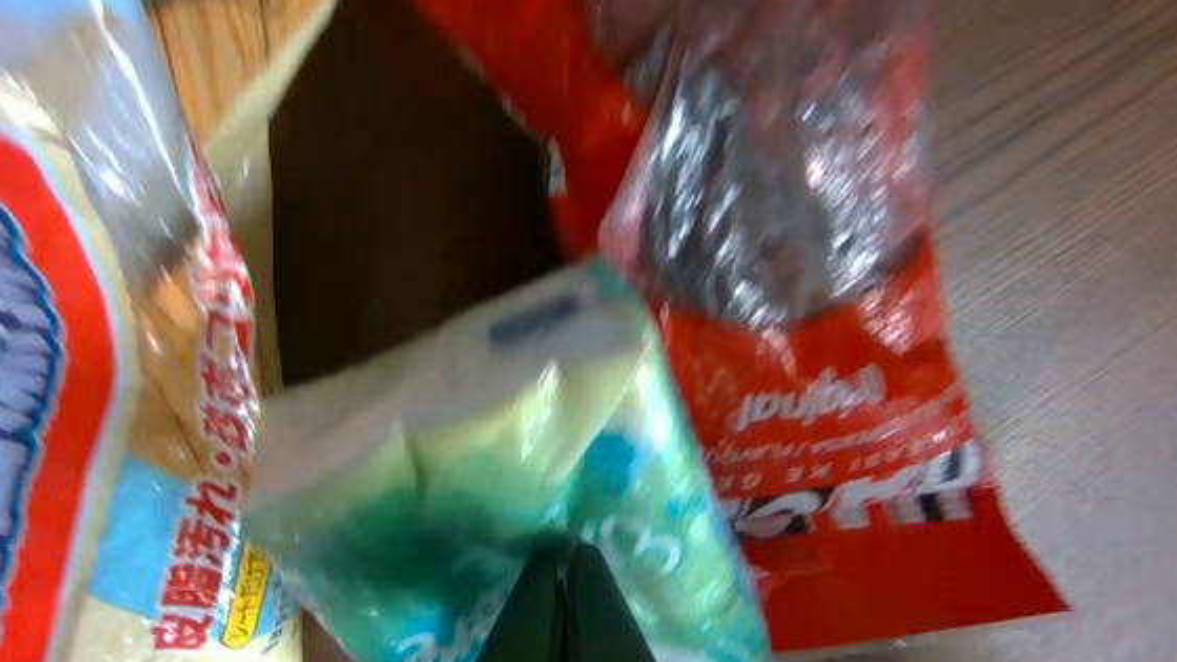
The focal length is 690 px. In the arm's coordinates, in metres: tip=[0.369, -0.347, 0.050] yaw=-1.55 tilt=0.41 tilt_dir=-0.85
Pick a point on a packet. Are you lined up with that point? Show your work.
Packet: pixel (501, 438)
Going straight down, the gripper lands at: (485, 447)
Offset right in the picture ≈ -0.010 m (measured in the arm's xy plane; from this camera angle, the point appears right of the landing spot)
Offset up in the picture ≈ 0.025 m
Picture right, in the arm's axes = (cos(yaw), sin(yaw)) = (cos(-1.55), sin(-1.55)) = (0.021, -1.000)
Picture up, in the arm's axes = (-sin(yaw), cos(yaw)) = (1.000, 0.021)
Move = offset right · picture right + offset up · picture up = -0.010 · (0.021, -1.000) + 0.025 · (1.000, 0.021) = (0.025, 0.011) m
Target = tip + move = (0.369, -0.347) + (0.025, 0.011) = (0.394, -0.336) m
Length of the move = √(0.025² + 0.011²) = 0.027 m
Lined up (within 0.02 m)? 0.027 ≥ 0.02, so no
